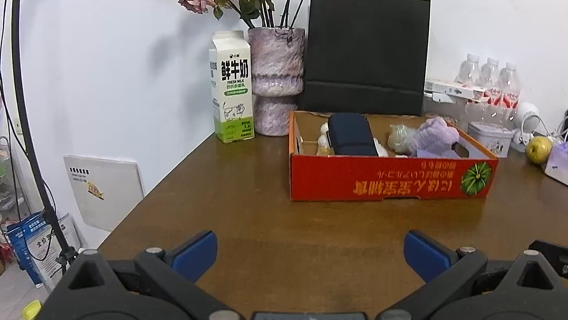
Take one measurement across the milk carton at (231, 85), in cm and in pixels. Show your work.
Real size: about 8.4 cm
Edges: (211, 87), (251, 85)
Apparent size = sqrt((251 - 211)^2 + (87 - 85)^2) = 40 px
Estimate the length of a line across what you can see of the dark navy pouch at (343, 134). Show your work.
Real size: about 7.5 cm
Edges: (327, 134), (372, 134)
Apparent size = 372 - 327 = 45 px
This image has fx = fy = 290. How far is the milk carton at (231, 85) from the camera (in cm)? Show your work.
Distance = focal length * real size / apparent size = 290 * 8.4 / 40 = 60.9 cm
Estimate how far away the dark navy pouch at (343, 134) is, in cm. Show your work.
Distance = focal length * real size / apparent size = 290 * 7.5 / 45 = 48.3 cm
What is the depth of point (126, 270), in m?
0.081
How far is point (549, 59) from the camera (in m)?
0.609
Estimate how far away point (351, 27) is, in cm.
56.0
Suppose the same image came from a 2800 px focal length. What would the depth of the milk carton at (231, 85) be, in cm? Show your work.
Distance = focal length * real size / apparent size = 2800 * 8.4 / 40 = 588.0 cm
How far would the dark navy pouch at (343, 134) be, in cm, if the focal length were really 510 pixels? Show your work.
Distance = focal length * real size / apparent size = 510 * 7.5 / 45 = 85.0 cm
